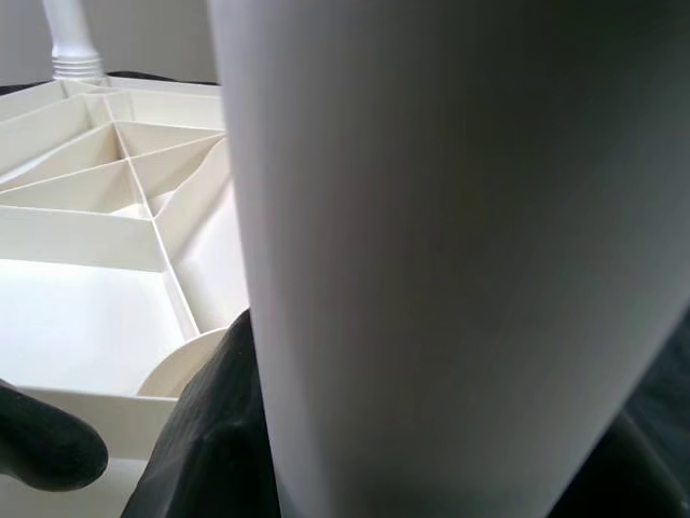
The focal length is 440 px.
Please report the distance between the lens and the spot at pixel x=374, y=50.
I'd say 4.2 cm.
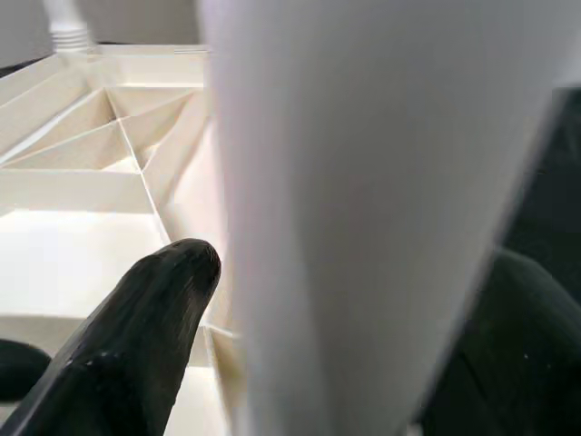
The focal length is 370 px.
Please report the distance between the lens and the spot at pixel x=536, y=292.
I'd say 6.7 cm.
